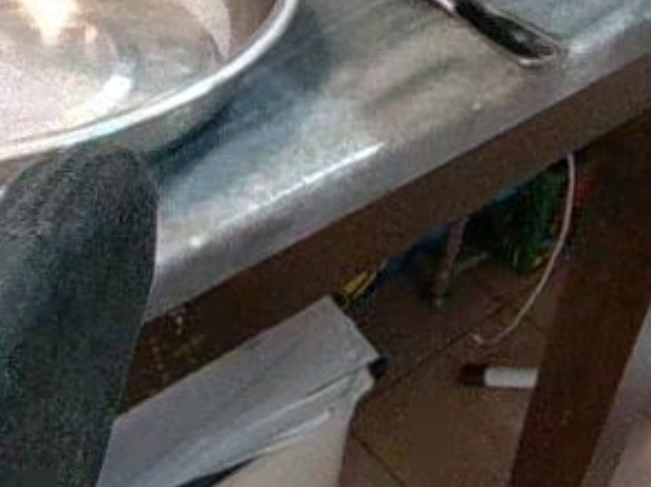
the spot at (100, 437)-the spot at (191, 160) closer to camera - the spot at (100, 437)
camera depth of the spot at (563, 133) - 30.1 cm
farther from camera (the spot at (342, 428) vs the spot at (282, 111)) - the spot at (342, 428)
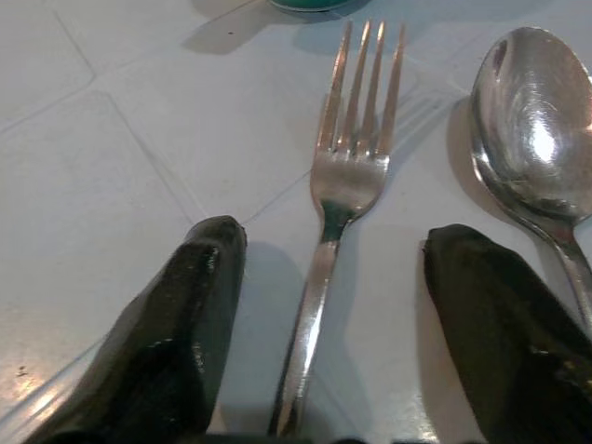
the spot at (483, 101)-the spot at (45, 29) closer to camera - the spot at (483, 101)
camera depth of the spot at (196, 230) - 9.3 cm
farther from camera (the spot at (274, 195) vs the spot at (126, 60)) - the spot at (126, 60)
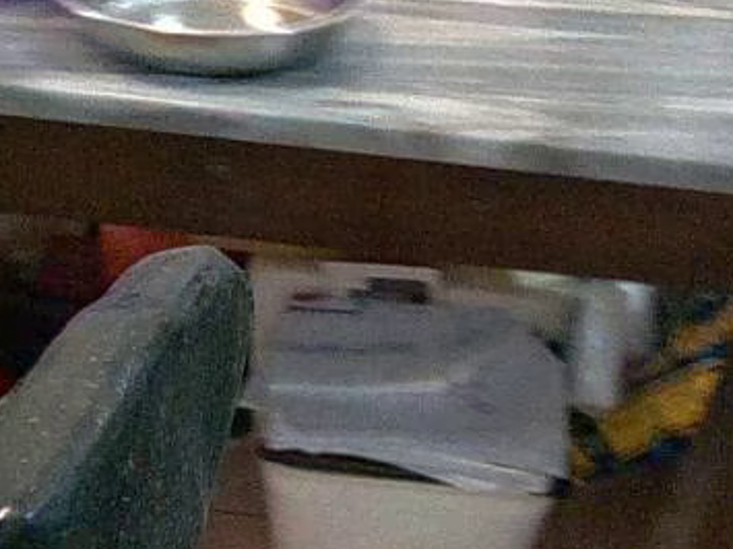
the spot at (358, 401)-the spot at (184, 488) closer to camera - the spot at (184, 488)
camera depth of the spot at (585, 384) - 94.2 cm
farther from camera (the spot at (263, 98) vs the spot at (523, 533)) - the spot at (523, 533)
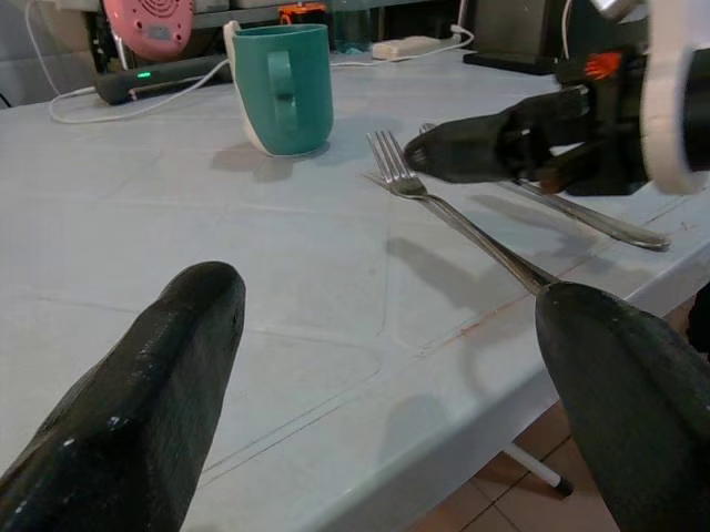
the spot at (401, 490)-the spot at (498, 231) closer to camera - the spot at (401, 490)
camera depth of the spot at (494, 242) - 25.0 cm
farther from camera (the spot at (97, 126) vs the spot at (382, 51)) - the spot at (382, 51)
